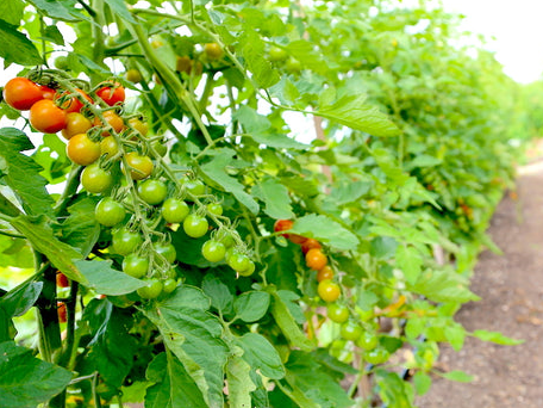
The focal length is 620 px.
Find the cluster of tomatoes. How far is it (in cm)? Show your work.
Position in the image: (130, 183)
Edges: (23, 78), (239, 273)
Size in pixels = sqrt((239 - 23)**2 + (273 - 78)**2) = 291 px
Actual size ~ 21.1 cm
Distance = focal length * actual size / size in pixels = 620 * 21.1 / 291 = 45.0 cm
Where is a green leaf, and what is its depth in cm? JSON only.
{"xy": [193, 339], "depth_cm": 43.5}
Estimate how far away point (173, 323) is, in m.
0.440
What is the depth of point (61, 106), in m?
0.441
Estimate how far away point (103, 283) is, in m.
0.405
